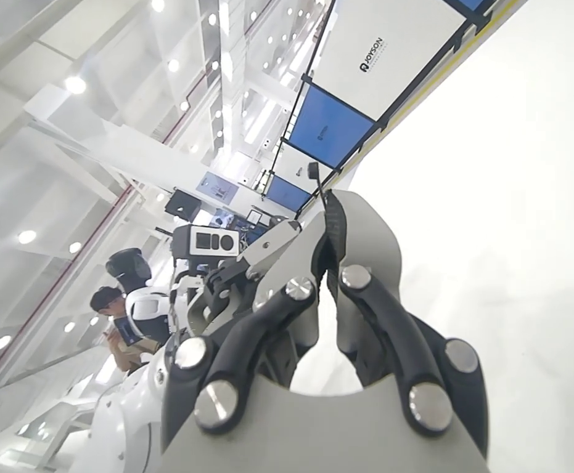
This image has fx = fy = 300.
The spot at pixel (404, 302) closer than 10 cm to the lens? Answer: no
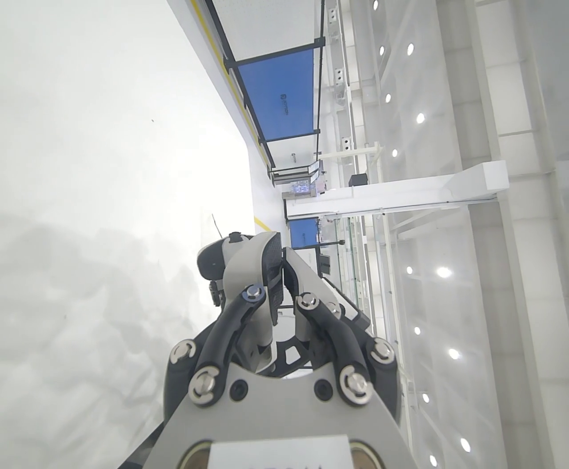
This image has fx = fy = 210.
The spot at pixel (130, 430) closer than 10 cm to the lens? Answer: no
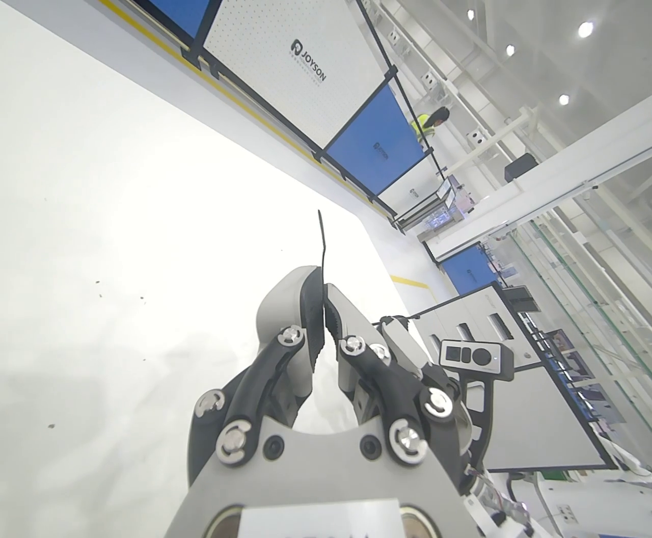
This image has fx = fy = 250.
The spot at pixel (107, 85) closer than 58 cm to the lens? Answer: yes
